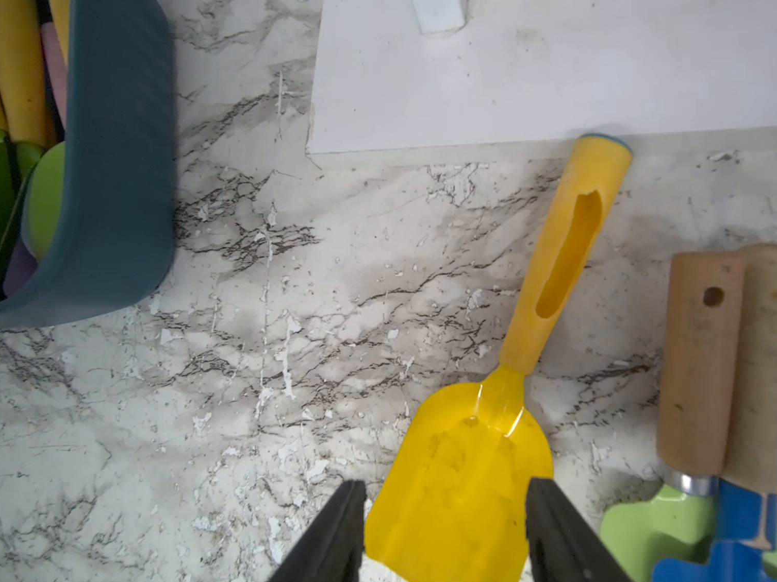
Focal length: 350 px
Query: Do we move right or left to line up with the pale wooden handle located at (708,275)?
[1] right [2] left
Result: 1
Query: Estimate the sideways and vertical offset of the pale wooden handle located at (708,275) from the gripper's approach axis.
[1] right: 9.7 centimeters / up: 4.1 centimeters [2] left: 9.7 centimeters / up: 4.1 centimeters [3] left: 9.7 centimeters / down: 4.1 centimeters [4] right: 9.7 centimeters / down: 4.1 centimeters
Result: 1
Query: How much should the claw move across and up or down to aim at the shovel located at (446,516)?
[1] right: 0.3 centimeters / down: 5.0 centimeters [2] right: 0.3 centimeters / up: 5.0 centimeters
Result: 1
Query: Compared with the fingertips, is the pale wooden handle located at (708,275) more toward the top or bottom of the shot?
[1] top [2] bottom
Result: 1
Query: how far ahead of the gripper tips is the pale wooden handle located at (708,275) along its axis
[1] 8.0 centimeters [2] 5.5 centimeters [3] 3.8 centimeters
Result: 2
